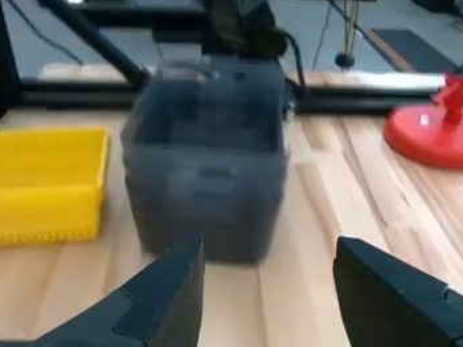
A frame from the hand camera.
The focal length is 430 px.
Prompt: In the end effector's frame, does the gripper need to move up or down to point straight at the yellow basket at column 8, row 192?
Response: Down

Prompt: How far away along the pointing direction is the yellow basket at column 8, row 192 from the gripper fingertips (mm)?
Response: 245mm

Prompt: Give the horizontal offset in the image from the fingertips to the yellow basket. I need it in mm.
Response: Left 206mm

